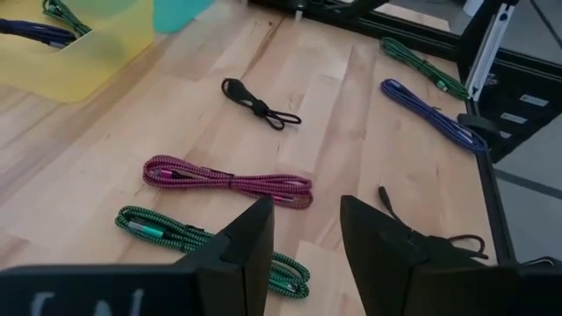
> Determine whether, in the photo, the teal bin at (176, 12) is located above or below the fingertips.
Above.
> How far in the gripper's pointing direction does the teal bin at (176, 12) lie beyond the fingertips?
Roughly 15.0 inches.
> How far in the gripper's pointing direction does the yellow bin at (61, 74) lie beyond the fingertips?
Roughly 8.1 inches.
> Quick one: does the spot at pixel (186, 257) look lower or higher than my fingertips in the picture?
Lower.
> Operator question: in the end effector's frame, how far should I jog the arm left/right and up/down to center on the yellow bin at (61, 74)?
9.4 inches to the left / 1.6 inches up.
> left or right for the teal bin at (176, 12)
Left.
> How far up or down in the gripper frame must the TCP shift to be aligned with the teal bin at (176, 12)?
4.7 inches up.
